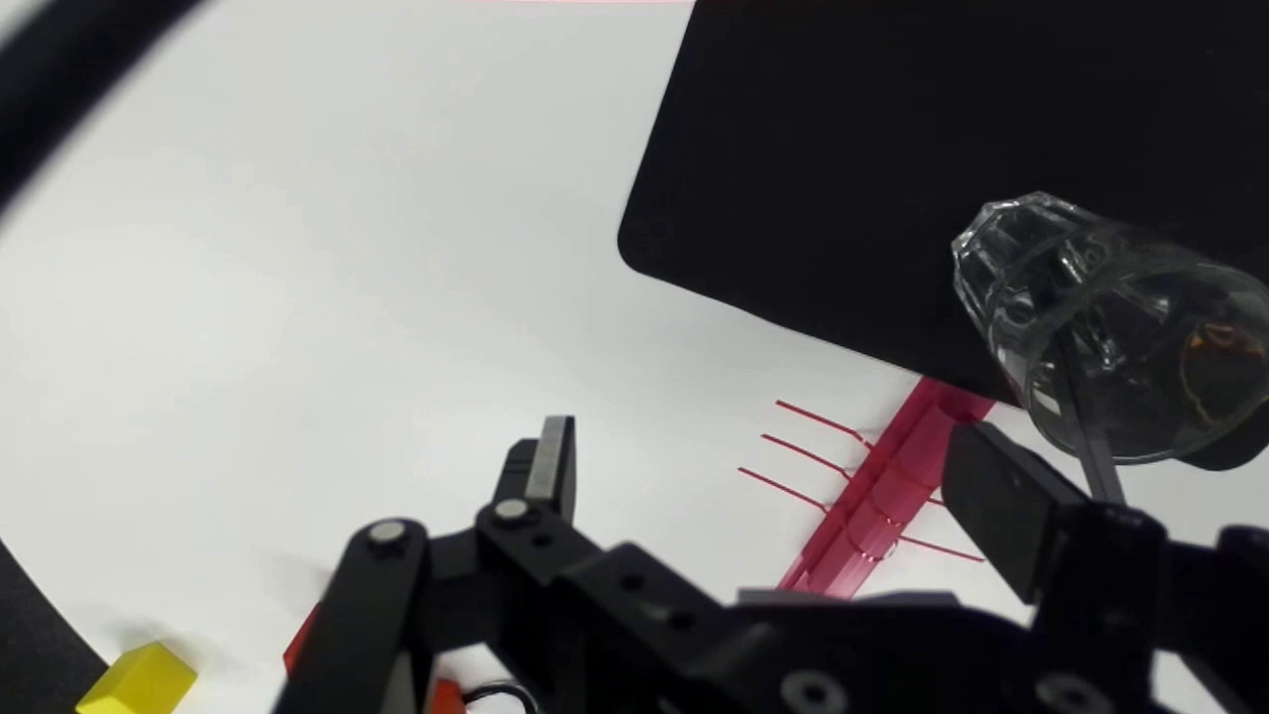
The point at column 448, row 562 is 0.263 meters above the table.
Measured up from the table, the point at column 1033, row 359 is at 0.118 meters.
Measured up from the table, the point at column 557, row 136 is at 0.000 meters.
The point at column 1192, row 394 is 0.109 meters above the table.
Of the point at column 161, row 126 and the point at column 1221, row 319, the point at column 161, row 126 is lower.
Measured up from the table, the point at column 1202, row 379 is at 0.109 meters.
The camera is 0.340 meters above the table.
